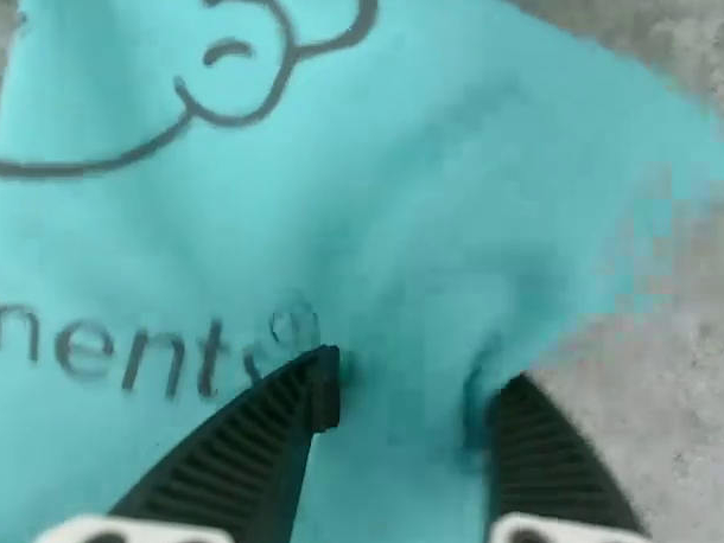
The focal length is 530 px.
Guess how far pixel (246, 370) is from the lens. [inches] 5.4 in
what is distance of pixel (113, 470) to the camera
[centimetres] 13.8 cm
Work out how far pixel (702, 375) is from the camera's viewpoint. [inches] 6.8 in
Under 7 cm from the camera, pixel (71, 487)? no
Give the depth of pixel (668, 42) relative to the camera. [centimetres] 14.7 cm
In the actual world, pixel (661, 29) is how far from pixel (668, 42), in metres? 0.004 m
